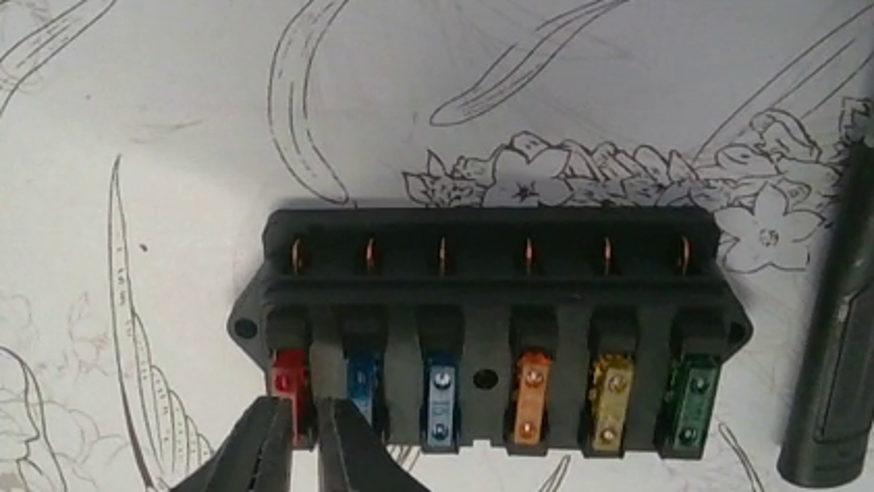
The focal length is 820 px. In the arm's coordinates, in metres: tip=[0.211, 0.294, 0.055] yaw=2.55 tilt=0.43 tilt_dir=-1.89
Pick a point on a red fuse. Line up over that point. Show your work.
Red fuse: pixel (289, 374)
Where the gripper would land: (298, 369)
Gap right in the picture ~ -0.002 m
Gap up in the picture ~ -0.002 m
Picture right, in the arm's axes = (cos(yaw), sin(yaw)) = (cos(2.55), sin(2.55)) = (-0.830, 0.558)
Picture up, in the arm's axes = (-sin(yaw), cos(yaw)) = (-0.558, -0.830)
Move = gap right * picture right + gap up * picture up = -0.002 * (-0.830, 0.558) + (-0.002) * (-0.558, -0.830) = (0.003, 0.001) m
New position = tip + move = (0.211, 0.294) + (0.003, 0.001) = (0.214, 0.295) m
Length of the move = sqrt(0.003**2 + 0.001**2) = 0.003 m
Already lined up (within 0.02 m)? 0.003 < 0.02, so yes
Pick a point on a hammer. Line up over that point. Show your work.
Hammer: pixel (868, 281)
Where the gripper would land: (298, 369)
Gap right in the picture ~ 0.111 m
Gap up in the picture ~ 0.018 m
Picture right, in the arm's axes = (cos(yaw), sin(yaw)) = (cos(2.55), sin(2.55)) = (-0.830, 0.558)
Picture up, in the arm's axes = (-sin(yaw), cos(yaw)) = (-0.558, -0.830)
Move = gap right * picture right + gap up * picture up = 0.111 * (-0.830, 0.558) + 0.018 * (-0.558, -0.830) = (-0.102, 0.047) m
New position = tip + move = (0.211, 0.294) + (-0.102, 0.047) = (0.109, 0.341) m
Length of the move = sqrt((-0.102)**2 + 0.047**2) = 0.112 m
Already lined up (within 0.02 m)? 0.112 >= 0.02, so no
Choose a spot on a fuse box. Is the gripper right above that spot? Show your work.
Fuse box: pixel (484, 333)
Where the gripper would land: (298, 369)
Gap right in the picture ~ 0.036 m
Gap up in the picture ~ 0.007 m
Picture right, in the arm's axes = (cos(yaw), sin(yaw)) = (cos(2.55), sin(2.55)) = (-0.830, 0.558)
Picture up, in the arm's axes = (-sin(yaw), cos(yaw)) = (-0.558, -0.830)
Move = gap right * picture right + gap up * picture up = 0.036 * (-0.830, 0.558) + 0.007 * (-0.558, -0.830) = (-0.034, 0.014) m
New position = tip + move = (0.211, 0.294) + (-0.034, 0.014) = (0.177, 0.308) m
Length of the move = sqrt((-0.034)**2 + 0.014**2) = 0.037 m
Lined up (within 0.02 m)? 0.037 >= 0.02, so no
